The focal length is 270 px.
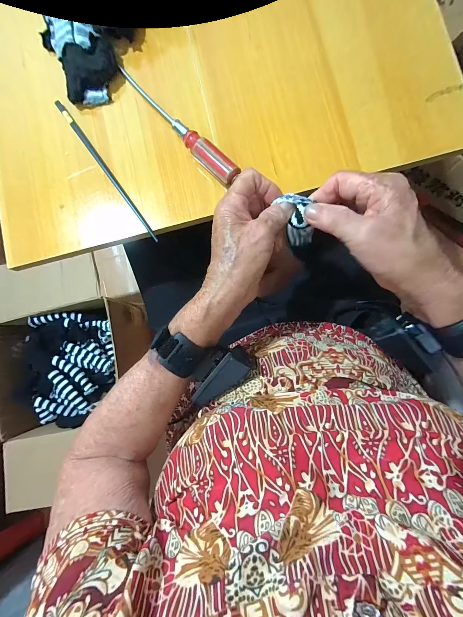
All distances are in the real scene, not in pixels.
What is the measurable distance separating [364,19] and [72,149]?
1.300 feet

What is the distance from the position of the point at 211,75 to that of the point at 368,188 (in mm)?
273

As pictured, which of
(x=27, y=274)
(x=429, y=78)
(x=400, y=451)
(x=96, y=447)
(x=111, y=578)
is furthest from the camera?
(x=27, y=274)

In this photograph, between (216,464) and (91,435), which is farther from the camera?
(91,435)

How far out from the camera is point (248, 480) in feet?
0.606

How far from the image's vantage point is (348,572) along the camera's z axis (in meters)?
0.144

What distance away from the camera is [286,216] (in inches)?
9.87

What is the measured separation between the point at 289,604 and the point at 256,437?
3.50 inches

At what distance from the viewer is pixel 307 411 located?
223mm

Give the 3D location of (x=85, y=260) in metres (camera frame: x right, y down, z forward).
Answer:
(-0.338, -0.111, 0.618)

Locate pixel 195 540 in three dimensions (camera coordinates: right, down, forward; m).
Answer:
(-0.023, 0.148, 0.170)

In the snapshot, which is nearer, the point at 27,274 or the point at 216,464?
the point at 216,464

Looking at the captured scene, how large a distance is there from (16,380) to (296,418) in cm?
76.5

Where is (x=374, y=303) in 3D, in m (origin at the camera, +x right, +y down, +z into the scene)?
(0.190, -0.006, 0.355)

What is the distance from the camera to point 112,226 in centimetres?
33.3

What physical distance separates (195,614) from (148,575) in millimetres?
35

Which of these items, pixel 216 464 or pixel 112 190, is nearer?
pixel 216 464

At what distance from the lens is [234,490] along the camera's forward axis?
0.183 metres

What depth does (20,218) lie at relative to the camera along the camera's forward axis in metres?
0.348

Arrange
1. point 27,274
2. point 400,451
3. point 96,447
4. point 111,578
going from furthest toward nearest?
point 27,274 → point 96,447 → point 400,451 → point 111,578

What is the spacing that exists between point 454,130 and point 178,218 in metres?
0.335

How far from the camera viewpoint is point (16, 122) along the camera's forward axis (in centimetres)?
36.2

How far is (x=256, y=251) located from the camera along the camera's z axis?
0.221 m
